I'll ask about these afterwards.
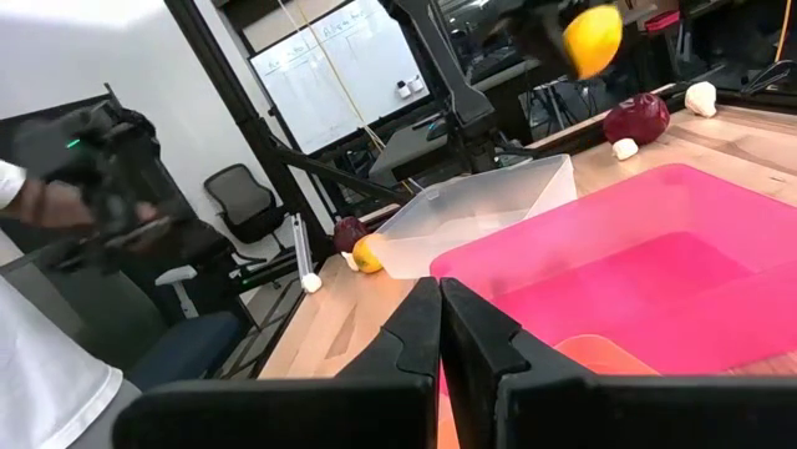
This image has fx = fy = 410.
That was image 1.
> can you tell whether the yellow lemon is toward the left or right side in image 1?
Right
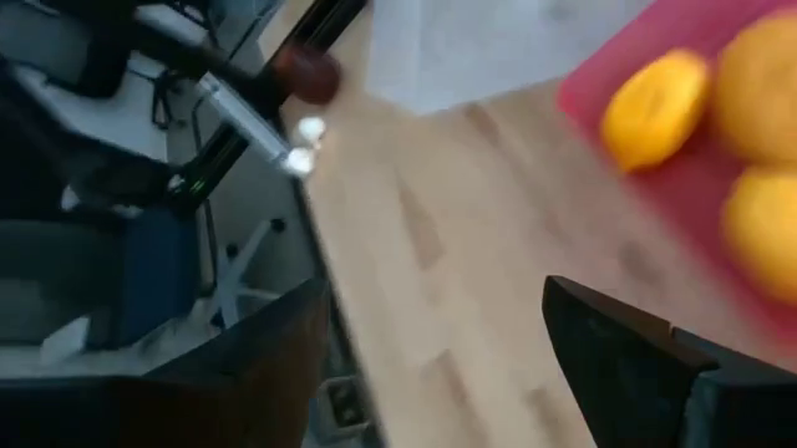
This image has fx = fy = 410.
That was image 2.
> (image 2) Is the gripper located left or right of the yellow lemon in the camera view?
Left
